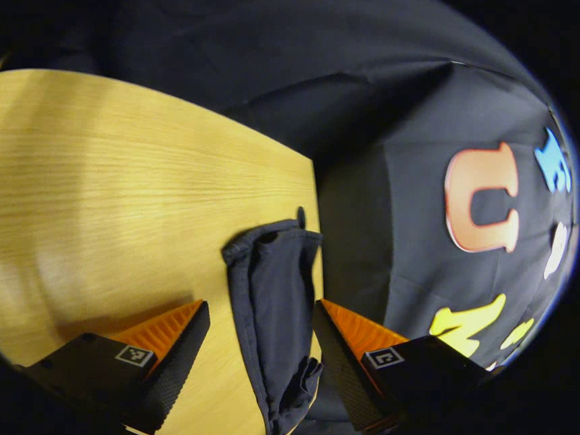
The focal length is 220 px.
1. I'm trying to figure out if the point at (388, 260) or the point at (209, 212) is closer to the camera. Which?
the point at (209, 212)
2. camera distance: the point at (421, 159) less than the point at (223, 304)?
no
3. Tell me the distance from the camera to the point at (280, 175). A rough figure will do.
around 325 mm
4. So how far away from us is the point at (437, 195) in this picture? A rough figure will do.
around 406 mm
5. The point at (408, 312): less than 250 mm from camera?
no
